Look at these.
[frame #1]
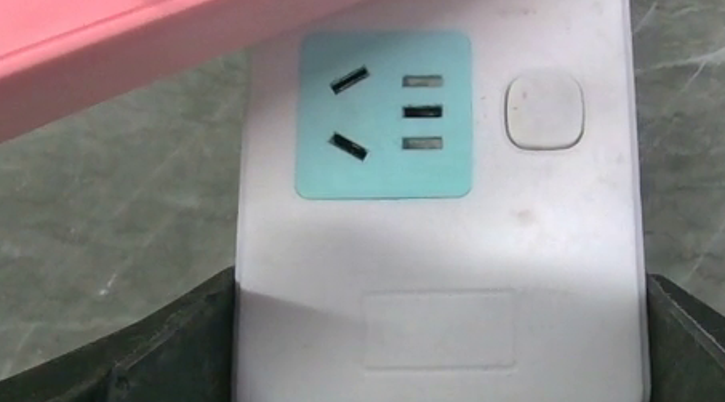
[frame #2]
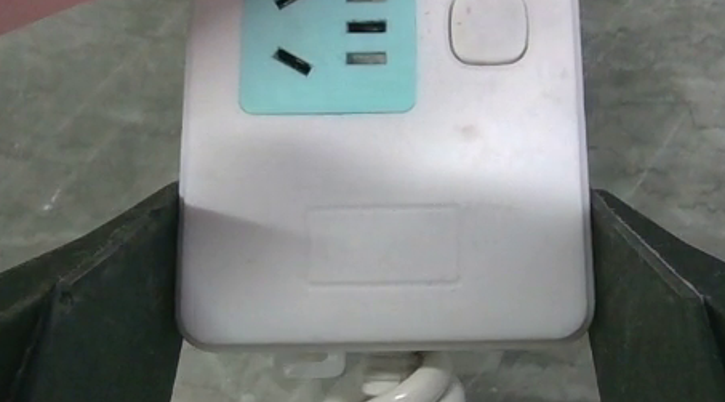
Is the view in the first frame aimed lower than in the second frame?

No.

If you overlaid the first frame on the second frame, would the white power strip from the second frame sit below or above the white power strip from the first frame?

Above.

